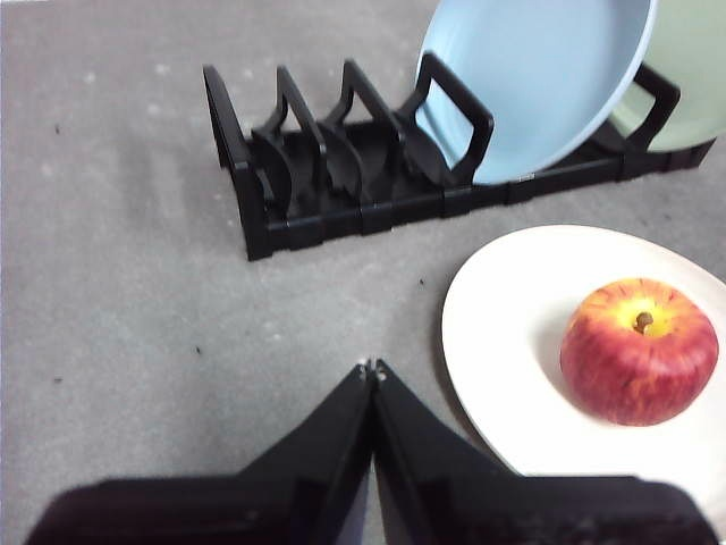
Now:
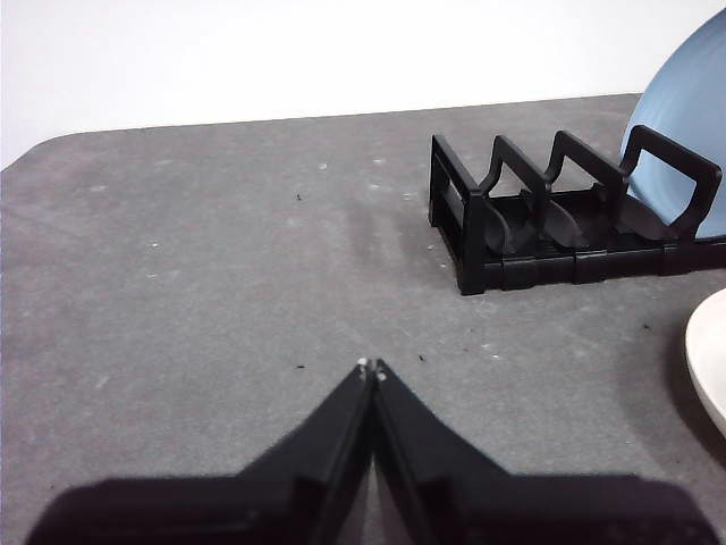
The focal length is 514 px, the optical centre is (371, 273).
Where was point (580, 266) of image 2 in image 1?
[366, 219]
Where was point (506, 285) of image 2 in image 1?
[294, 244]
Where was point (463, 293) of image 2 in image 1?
[250, 258]
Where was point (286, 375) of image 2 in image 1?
[40, 393]
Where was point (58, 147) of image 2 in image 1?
out of view
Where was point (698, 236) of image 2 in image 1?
[475, 181]
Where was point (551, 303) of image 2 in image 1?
[338, 263]
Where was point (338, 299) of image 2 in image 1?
[105, 280]
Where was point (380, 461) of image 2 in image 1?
on the gripper
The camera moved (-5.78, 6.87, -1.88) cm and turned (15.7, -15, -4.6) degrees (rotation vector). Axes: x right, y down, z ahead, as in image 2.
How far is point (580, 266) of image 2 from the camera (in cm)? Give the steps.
Same point in image 1: (366, 219)
Lens distortion: small
Corrected for the turn = (366, 219) rotated by (-15.7, 15, 4.6) degrees = (503, 368)
Disparity in y = 368 − 266 = 102 px
Pixels from centre = 368 − 273 = 95 px
Depth = (focal length × move down − pixels from centre × move ahead) ÷ disparity = (514 × 6.87 − 95 × (-1.88)) ÷ 102 = (3531.18 − (-178.6)) ÷ 102 = 3709.78 ÷ 102 = 36.4 cm
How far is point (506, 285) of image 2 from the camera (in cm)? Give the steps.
Same point in image 1: (294, 244)
Lens distortion: small
Corrected for the turn = (294, 244) rotated by (-15.7, 15, 4.6) degrees = (427, 386)
Disparity in y = 386 − 285 = 101 px
Pixels from centre = 386 − 273 = 113 px
Depth = (focal length × move down − pixels from centre × move ahead) ÷ disparity = (514 × 6.87 − 113 × (-1.88)) ÷ 101 = (3531.18 − (-212.44)) ÷ 101 = 3743.62 ÷ 101 = 37.1 cm
